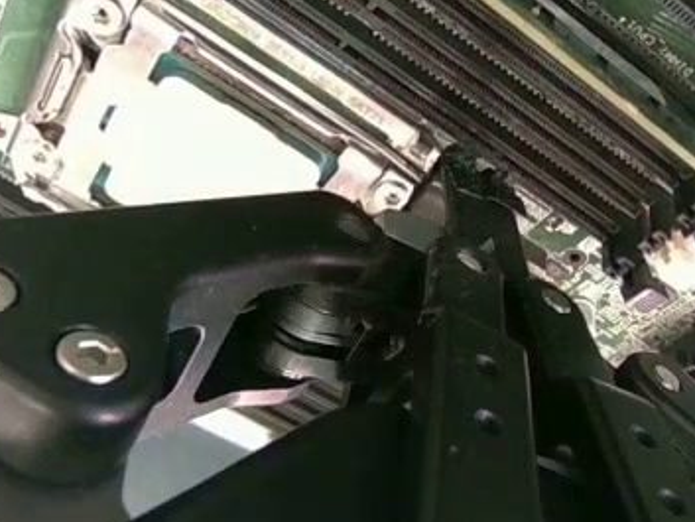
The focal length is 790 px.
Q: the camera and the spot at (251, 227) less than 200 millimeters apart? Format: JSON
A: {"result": true}
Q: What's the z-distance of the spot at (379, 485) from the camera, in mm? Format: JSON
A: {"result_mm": 76}
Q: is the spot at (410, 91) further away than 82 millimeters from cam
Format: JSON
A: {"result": true}
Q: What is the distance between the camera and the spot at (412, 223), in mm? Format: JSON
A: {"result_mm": 131}
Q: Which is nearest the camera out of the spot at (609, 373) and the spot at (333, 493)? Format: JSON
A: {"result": "spot at (333, 493)"}
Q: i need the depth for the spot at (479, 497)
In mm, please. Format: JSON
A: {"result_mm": 71}
